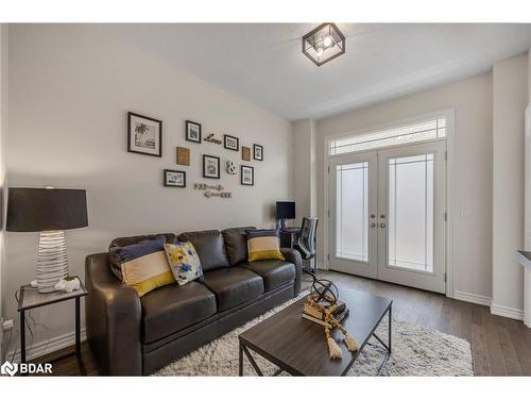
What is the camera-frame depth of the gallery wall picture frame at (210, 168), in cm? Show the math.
Opposite edges: (211, 155), (211, 178)
True span parallel to the image plane ~ 30.8 cm
Span in the image = 178 - 155 = 23 px
Focal length ~ 230 px
Depth = focal length * true span / span in the image = 230 * 30.8 / 23 = 308.0 cm
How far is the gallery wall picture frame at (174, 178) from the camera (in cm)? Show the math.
Opposite edges: (163, 178), (186, 178)
True span parallel to the image plane ~ 26.4 cm
Span in the image = 186 - 163 = 23 px
Depth = focal length * true span / span in the image = 230 * 26.4 / 23 = 264.0 cm
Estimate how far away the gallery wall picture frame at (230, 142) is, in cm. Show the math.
Opposite edges: (231, 135), (231, 150)
True span parallel to the image plane ~ 21.5 cm
Span in the image = 150 - 135 = 15 px
Depth = focal length * true span / span in the image = 230 * 21.5 / 15 = 329.7 cm
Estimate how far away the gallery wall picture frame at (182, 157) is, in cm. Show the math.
Opposite edges: (183, 146), (183, 165)
True span parallel to the image plane ~ 22.5 cm
Span in the image = 165 - 146 = 19 px
Depth = focal length * true span / span in the image = 230 * 22.5 / 19 = 272.4 cm
